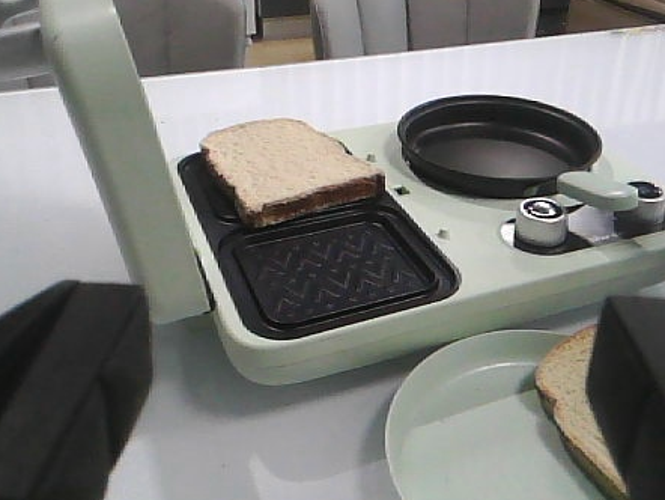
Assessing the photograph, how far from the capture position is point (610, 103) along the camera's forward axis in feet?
2.77

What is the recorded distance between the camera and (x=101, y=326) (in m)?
0.10

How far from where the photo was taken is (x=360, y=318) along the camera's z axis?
0.42m

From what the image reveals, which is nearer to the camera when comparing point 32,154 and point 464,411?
point 464,411

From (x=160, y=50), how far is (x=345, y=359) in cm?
102.0

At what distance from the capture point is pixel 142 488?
0.41 metres

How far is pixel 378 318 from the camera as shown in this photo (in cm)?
42.0

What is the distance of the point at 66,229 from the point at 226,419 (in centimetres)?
26.0

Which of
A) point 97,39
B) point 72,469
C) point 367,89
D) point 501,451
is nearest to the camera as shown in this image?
point 72,469

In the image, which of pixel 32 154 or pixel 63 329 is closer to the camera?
pixel 63 329

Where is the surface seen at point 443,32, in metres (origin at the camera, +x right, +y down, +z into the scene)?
(0.224, -0.441, 1.457)

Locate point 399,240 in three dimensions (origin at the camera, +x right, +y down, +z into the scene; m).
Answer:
(0.045, -0.006, 0.492)

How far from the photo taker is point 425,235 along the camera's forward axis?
488 millimetres

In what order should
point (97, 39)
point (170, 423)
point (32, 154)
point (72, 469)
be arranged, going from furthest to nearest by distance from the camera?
1. point (32, 154)
2. point (170, 423)
3. point (97, 39)
4. point (72, 469)

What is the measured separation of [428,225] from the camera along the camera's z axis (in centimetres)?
50.3

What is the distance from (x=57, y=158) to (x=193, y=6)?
621 mm

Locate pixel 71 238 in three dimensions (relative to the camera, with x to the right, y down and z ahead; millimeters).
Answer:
(-207, -10, 606)

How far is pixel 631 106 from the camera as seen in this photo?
83.6 centimetres

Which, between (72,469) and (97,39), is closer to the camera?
(72,469)

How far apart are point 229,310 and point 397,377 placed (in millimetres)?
114

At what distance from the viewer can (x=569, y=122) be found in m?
0.61

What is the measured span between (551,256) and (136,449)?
0.27m

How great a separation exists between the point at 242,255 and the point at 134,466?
0.14 meters
